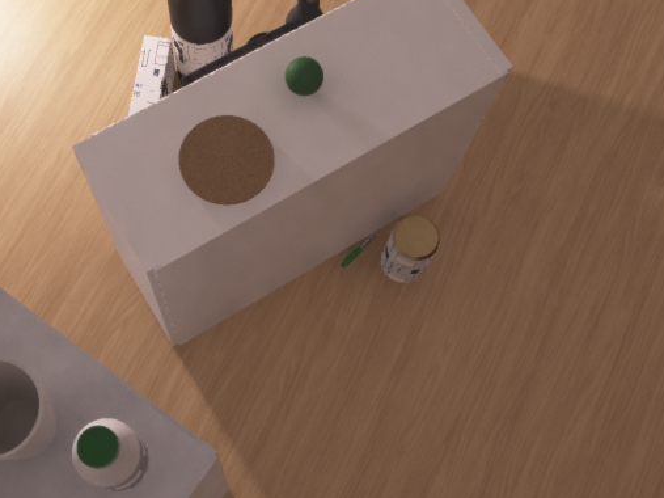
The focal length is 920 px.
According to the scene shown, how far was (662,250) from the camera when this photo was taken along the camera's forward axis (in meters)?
1.417

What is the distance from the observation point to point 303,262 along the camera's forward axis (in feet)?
4.250

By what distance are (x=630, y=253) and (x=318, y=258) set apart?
0.476 metres

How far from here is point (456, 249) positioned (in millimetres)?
1388

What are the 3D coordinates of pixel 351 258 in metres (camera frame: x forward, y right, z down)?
(1.359, 0.029, 0.014)

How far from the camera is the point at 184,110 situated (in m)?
1.010

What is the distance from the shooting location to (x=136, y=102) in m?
1.313

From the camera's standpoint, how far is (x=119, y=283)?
132.6cm

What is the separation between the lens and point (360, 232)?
133.7 cm

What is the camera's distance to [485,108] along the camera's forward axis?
3.721 ft

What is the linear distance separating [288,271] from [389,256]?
143 millimetres

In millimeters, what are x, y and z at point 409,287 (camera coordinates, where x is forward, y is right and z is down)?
(1364, 113, 57)

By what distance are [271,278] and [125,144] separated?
0.348 meters

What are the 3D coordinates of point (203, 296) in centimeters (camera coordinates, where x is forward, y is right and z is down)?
(114.9, -16.1, 6.0)

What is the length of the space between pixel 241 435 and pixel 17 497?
528 mm

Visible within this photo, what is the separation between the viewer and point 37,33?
1.437m

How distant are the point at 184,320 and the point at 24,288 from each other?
0.912 ft
